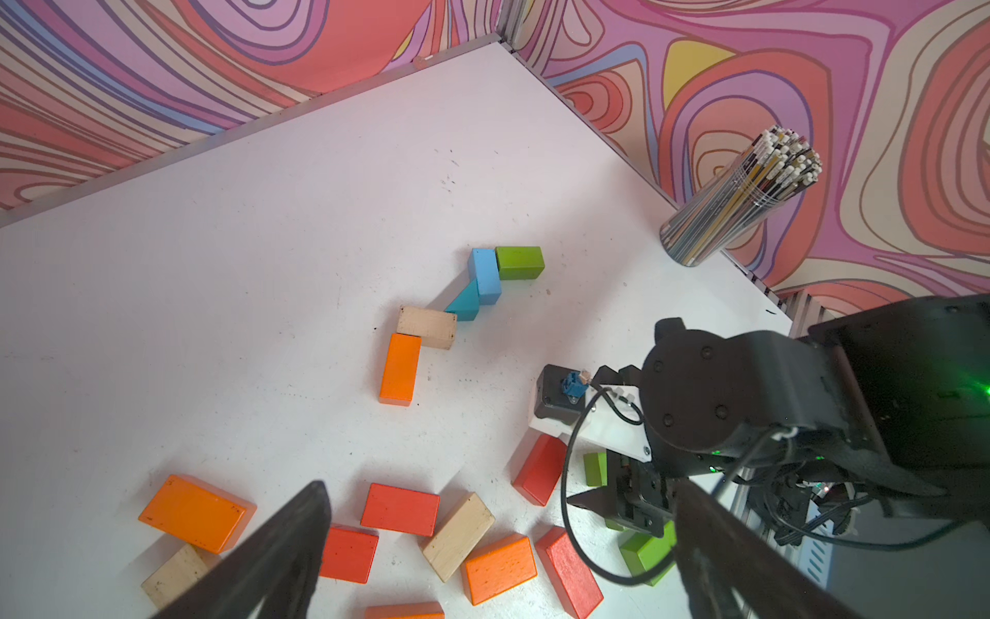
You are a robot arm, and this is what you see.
Tell me whether the hand should shift up or down, as the wrist camera sees it, to point at the block at (469, 523). Answer: down
distance from fingertips to the blue brick at (482, 265) (cm)? Spell it out. Answer: thirty-two centimetres
Estimate how much forward motion is left before the fingertips draw even with the green brick at (520, 261). In cm, please. Spell it out. Answer: thirty-four centimetres
